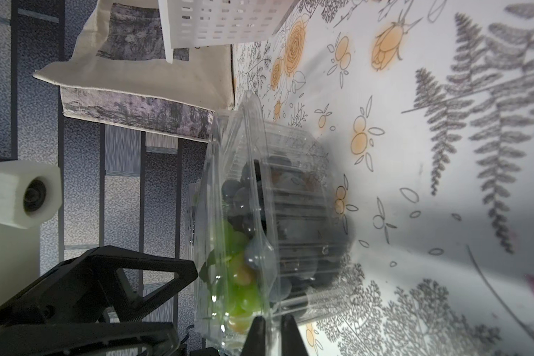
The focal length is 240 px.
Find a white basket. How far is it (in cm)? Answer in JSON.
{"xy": [214, 12], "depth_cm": 19.3}
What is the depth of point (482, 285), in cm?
7.7
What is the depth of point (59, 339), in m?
0.114
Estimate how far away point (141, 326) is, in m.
0.128
